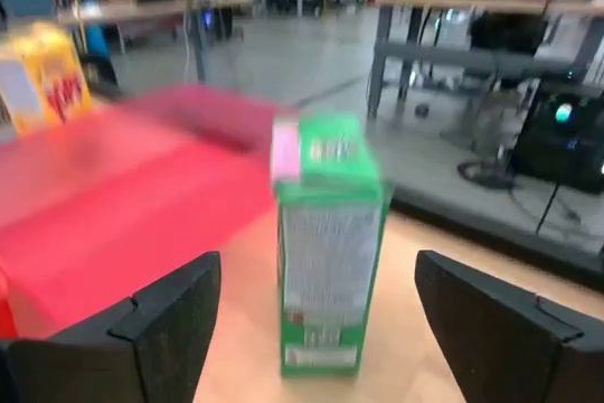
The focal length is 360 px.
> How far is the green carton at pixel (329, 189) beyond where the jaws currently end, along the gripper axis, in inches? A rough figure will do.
1in
